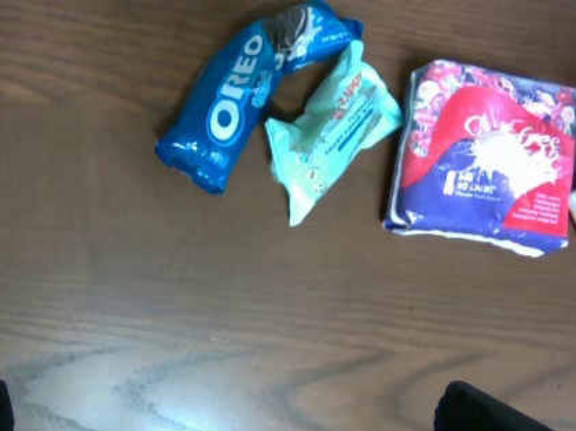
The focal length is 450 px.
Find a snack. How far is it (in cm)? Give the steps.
Pixel: (351, 115)
Edge pixels: (275, 179), (379, 79)
Size in the image = √((379 - 275)² + (179 - 79)²) = 144 px
True size ≈ 10.4 cm
Distance = focal length × true size / size in the image = 450 × 10.4 / 144 = 32.5 cm
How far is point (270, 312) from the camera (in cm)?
35.3
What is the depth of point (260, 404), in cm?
35.2
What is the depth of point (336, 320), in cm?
36.1
